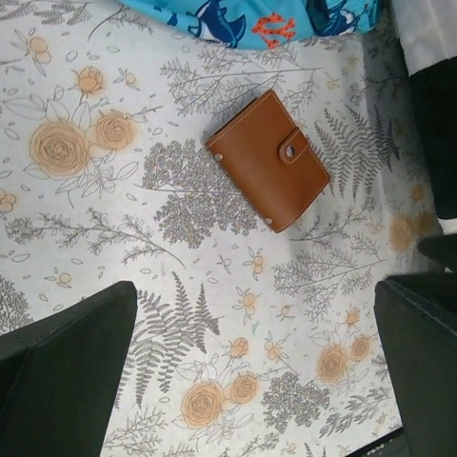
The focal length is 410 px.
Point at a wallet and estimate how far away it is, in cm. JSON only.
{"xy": [259, 147], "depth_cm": 35.2}
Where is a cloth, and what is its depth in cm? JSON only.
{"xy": [250, 24], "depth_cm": 35.3}
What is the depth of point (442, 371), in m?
0.094
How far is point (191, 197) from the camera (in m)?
0.344
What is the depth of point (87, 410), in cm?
10.5
